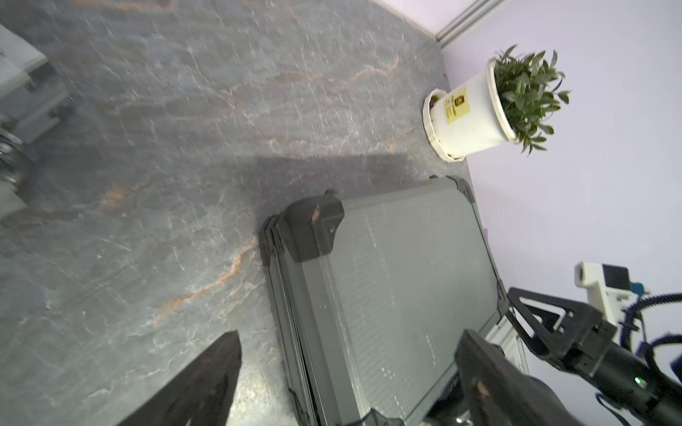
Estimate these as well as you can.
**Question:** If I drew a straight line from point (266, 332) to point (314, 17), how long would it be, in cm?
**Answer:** That's roughly 43.8 centimeters.

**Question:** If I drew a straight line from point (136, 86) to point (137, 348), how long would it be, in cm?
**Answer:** That's roughly 22.0 centimeters.

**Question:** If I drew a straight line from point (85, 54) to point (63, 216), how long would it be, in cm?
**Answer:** That's roughly 13.4 centimeters.

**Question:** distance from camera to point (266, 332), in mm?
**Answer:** About 257 millimeters from the camera.

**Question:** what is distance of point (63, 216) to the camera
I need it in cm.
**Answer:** About 18.3 centimeters.

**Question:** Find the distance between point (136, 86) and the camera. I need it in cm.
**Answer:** Roughly 22.6 centimeters from the viewpoint.

